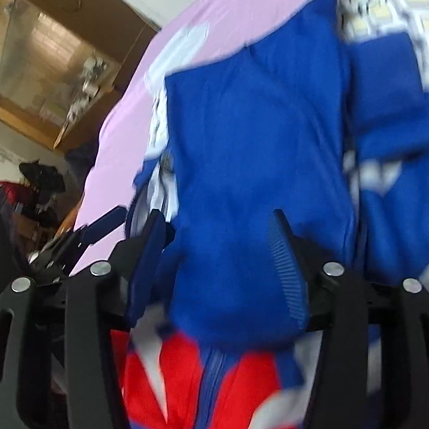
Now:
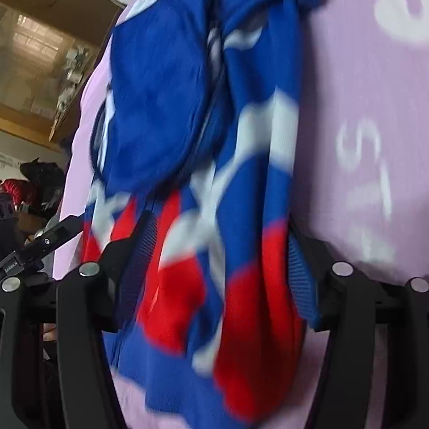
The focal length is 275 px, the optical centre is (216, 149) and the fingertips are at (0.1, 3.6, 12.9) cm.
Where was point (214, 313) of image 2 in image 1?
out of view
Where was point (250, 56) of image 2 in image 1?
[394, 208]
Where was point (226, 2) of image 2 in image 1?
[359, 111]
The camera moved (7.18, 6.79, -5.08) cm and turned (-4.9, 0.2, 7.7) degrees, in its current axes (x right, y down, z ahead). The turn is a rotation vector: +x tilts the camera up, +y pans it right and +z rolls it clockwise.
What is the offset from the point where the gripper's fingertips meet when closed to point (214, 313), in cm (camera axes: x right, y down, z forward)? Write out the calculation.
Same point in image 1: out of view, so can't triangulate
Depth by eye ≈ 11.7 cm
Right of the camera ≈ -0.1 cm
Down from the camera ≈ 8.0 cm
From the fingertips = (right, down, depth) − fingertips = (-0.1, 8.0, 11.7) − (0.1, 3.6, 12.9) = (-0.2, 4.4, -1.2) cm
Would the fingertips close on that exact spot? no
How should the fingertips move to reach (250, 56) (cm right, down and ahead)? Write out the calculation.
Same point in image 1: (394, 208)
Lens distortion: too large to triangulate
Depth by eye ≈ 16.7 cm
Right of the camera ≈ 2.2 cm
Down from the camera ≈ -5.9 cm
From the fingertips = (right, down, depth) − fingertips = (2.2, -5.9, 16.7) − (0.1, 3.6, 12.9) = (2.1, -9.5, 3.8) cm
Would the fingertips close on that exact spot? no
